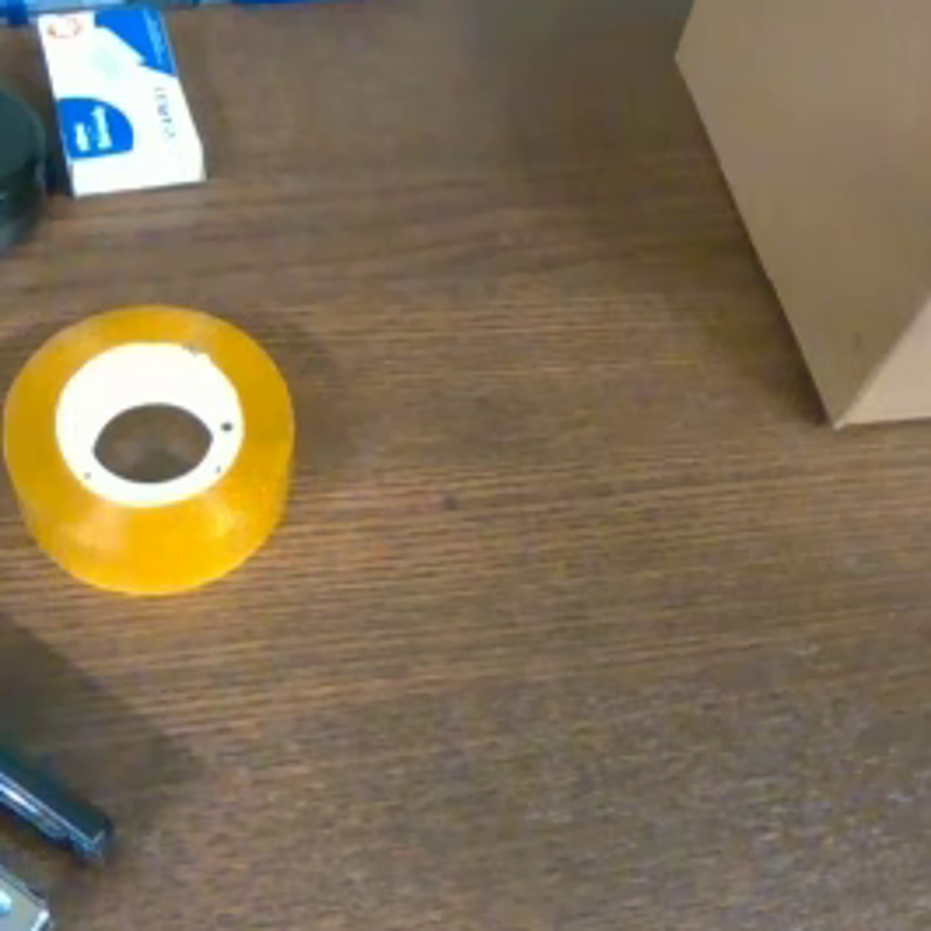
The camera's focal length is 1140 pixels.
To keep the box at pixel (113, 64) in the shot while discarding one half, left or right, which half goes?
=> right
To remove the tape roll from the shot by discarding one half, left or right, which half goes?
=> left
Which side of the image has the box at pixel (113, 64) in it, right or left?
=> left
